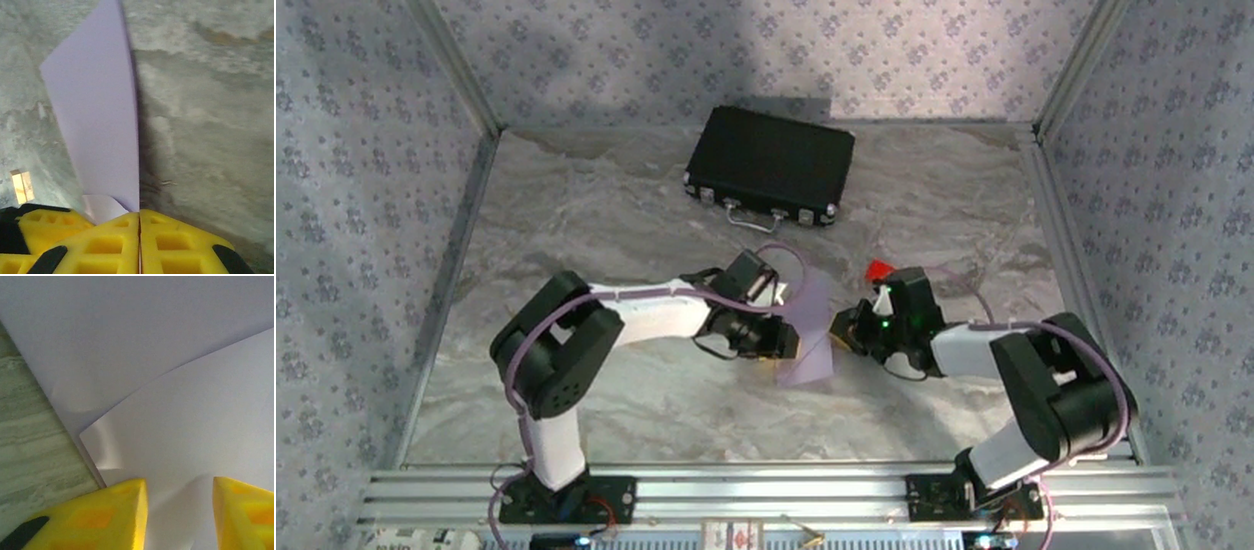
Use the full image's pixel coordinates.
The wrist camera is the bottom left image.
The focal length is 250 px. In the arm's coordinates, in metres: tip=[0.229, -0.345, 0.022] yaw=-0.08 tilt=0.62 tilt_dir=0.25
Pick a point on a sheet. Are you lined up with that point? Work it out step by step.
Sheet: pixel (178, 371)
Going straight down, the gripper lands at: (168, 482)
Error right in the picture: about 0.004 m
Error up in the picture: about 0.043 m
Picture right, in the arm's axes = (cos(yaw), sin(yaw)) = (cos(-0.08), sin(-0.08)) = (0.997, -0.080)
Picture up, in the arm's axes = (-sin(yaw), cos(yaw)) = (0.080, 0.997)
Move = error right * picture right + error up * picture up = 0.004 * (0.997, -0.080) + 0.043 * (0.080, 0.997) = (0.007, 0.043) m
New position = tip + move = (0.229, -0.345) + (0.007, 0.043) = (0.236, -0.302) m
Distance to move = sqrt(0.007^2 + 0.043^2) = 0.044 m
Lined up (within 0.02 m)? 0.044 >= 0.02, so no
